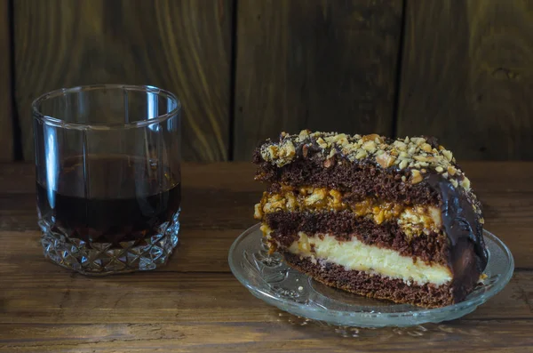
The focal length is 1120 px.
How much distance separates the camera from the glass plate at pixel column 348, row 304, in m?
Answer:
about 0.577 m
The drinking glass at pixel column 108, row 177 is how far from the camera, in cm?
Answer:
about 59.5 cm
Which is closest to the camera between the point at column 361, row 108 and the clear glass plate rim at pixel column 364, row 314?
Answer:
the clear glass plate rim at pixel column 364, row 314
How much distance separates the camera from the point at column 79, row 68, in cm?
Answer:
about 76.2 cm
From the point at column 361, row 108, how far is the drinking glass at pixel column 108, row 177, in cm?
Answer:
about 25.1 cm
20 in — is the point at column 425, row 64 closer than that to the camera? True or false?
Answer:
false
